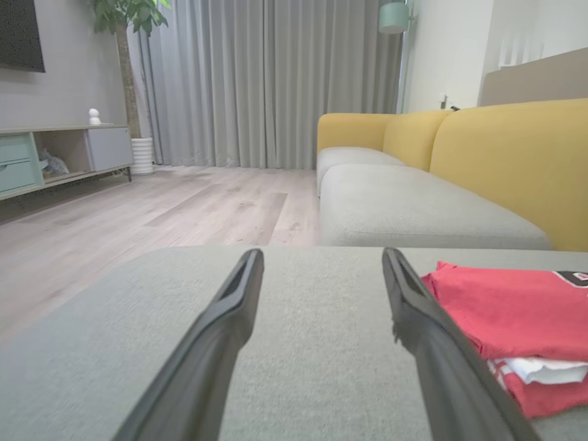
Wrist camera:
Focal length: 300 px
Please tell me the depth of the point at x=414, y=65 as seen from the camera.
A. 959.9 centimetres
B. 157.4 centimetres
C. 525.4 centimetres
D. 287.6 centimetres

D.

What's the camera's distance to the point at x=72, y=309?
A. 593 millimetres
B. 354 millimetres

B.

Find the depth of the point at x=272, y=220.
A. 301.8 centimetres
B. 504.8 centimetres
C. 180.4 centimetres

C.

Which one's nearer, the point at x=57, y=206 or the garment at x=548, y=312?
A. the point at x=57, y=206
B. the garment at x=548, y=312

B.

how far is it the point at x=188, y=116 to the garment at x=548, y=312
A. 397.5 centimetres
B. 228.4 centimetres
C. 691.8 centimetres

A.

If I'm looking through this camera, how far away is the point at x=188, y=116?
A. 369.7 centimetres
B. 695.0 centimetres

A.

